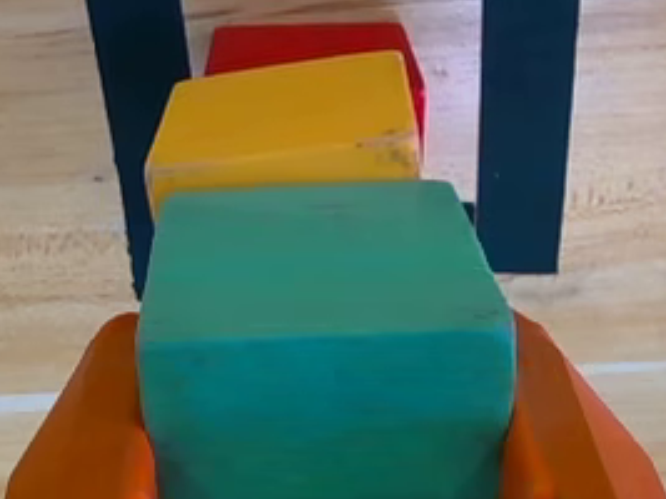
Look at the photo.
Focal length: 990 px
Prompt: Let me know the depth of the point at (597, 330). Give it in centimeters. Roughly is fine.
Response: about 25 cm

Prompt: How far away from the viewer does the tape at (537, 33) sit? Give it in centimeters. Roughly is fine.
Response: about 21 cm

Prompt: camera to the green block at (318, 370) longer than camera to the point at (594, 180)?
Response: nope

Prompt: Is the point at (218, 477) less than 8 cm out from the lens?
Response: nope

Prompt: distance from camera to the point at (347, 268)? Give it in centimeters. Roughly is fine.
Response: about 12 cm

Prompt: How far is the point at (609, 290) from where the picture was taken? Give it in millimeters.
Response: about 242 mm

